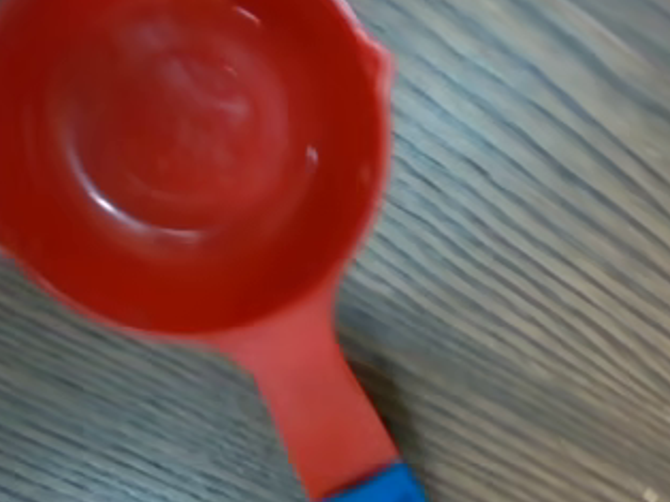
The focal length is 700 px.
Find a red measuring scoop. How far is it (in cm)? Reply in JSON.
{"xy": [178, 116], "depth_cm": 12.5}
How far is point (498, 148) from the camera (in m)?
0.150
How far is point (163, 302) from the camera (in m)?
0.122
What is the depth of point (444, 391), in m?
0.160
